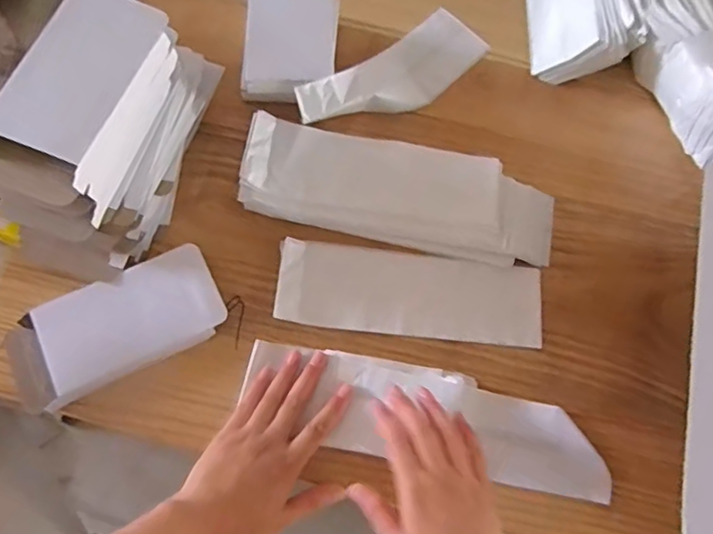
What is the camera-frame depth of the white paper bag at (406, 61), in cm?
64.2
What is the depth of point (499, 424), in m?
0.511
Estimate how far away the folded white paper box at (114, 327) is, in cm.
53.6
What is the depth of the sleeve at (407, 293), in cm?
57.1
